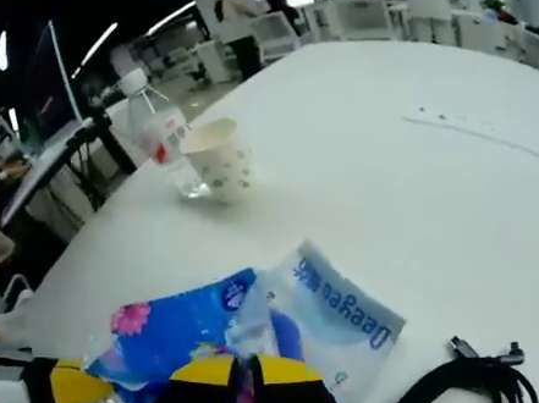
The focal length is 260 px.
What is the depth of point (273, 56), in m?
2.210
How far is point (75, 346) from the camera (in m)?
0.250
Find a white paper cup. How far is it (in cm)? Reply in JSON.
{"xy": [215, 148], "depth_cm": 23.1}
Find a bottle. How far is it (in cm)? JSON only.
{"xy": [155, 120], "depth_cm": 25.7}
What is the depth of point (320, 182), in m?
0.264
